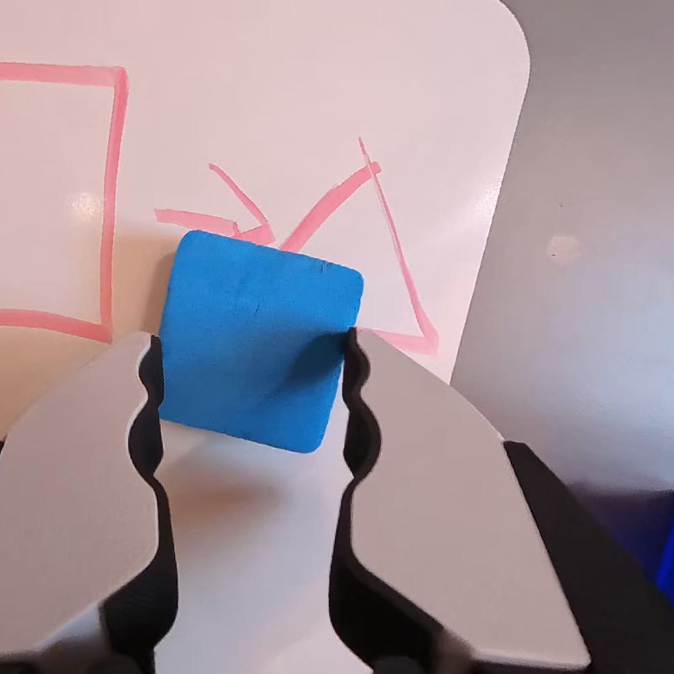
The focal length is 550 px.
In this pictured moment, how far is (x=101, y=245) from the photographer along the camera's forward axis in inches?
6.12

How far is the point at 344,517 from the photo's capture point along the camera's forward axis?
78 mm

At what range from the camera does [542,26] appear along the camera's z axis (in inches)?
6.74

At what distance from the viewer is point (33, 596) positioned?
0.061 meters

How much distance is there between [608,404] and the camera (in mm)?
181

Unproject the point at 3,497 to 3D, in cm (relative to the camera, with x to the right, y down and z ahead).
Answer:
(-4.9, 2.4, 7.4)

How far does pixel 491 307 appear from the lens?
0.570 ft

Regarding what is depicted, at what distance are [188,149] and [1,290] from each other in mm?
69

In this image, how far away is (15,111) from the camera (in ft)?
0.492

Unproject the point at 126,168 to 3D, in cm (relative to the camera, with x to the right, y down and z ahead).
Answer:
(-6.1, -4.8, 15.5)

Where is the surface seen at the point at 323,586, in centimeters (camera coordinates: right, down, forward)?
(-0.5, 7.9, 17.1)

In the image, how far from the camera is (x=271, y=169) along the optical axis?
6.38 inches

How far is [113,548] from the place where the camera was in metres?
0.068
